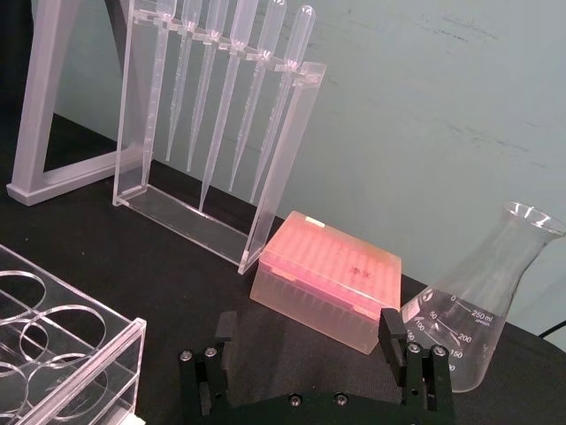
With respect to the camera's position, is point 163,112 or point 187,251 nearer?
point 187,251

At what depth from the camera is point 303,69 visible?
252mm

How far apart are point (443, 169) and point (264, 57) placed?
1.526 feet

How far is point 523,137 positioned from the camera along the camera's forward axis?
1.818 ft

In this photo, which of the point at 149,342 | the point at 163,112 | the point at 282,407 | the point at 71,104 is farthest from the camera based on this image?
the point at 71,104

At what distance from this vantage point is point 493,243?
9.59 inches

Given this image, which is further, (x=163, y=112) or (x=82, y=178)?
(x=163, y=112)

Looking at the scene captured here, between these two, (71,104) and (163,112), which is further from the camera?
(71,104)

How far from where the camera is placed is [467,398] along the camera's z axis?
0.919ft

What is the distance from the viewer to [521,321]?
0.687 m

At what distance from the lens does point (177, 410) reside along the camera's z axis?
0.680ft

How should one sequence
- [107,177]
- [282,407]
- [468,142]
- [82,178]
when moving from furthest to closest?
[468,142] → [107,177] → [82,178] → [282,407]

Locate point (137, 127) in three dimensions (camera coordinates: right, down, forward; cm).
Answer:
(-13.7, -8.0, 32.7)

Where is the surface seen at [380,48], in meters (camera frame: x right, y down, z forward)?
(0.162, -0.273, 0.572)

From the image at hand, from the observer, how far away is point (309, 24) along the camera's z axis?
241 mm

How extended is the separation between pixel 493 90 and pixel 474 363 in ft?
1.503

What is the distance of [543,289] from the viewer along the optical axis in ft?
2.123

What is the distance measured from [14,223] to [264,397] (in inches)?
10.13

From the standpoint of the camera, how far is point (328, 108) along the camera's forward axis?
64.2 cm

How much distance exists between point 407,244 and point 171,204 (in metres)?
0.492

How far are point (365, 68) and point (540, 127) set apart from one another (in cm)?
29.0

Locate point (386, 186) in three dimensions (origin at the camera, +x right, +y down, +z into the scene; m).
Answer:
(0.197, -0.051, 0.662)

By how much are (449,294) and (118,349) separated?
0.227 meters
